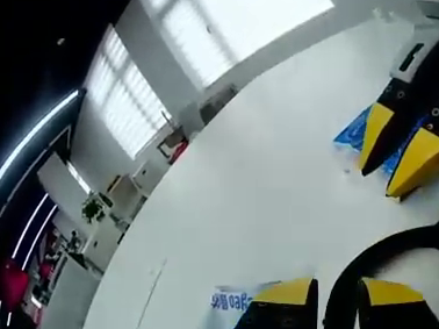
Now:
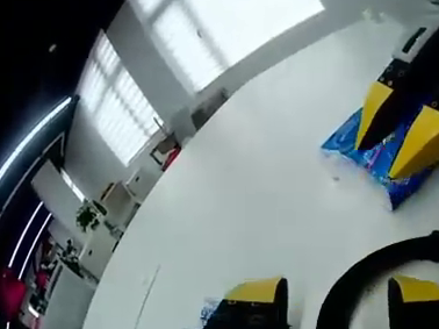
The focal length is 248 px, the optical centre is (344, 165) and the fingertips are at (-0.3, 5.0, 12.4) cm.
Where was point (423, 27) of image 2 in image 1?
[420, 43]
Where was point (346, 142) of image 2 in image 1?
[358, 136]
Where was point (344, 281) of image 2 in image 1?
[353, 268]
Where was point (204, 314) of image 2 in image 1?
[216, 300]
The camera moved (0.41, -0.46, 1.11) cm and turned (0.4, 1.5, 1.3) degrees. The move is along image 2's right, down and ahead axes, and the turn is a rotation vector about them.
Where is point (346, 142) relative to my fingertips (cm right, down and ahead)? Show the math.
Match in image 1: (358, 136)
Lens distortion: small
Without the rotation = (358, 136) rotated by (-0.4, -1.5, -1.3) degrees = (351, 138)
Parallax in x = 351 - 346 = 5 px, too small to triangulate
Depth ~ 21.9 cm
Right of the camera = (x - centre x) * depth / focal length = (346 - 344) * 21.9 / 248 = 0.2 cm
Down from the camera = (y - centre y) * depth / focal length = (142 - 165) * 21.9 / 248 = -2.0 cm
Offset = (right, down, depth) - fingertips = (0.2, -2.0, 21.9) - (-0.3, 5.0, 12.4) = (0.5, -7.0, 9.5) cm
Would the fingertips close on that exact spot? no
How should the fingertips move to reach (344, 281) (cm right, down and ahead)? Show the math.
Match in image 1: (353, 268)
Lens distortion: too large to triangulate
Depth ~ 15.9 cm
Right of the camera ~ 0.0 cm
Down from the camera ~ 8.1 cm
Offset = (right, down, depth) - fingertips = (0.0, 8.1, 15.9) - (-0.3, 5.0, 12.4) = (0.3, 3.1, 3.5) cm
Would the fingertips close on that exact spot? no
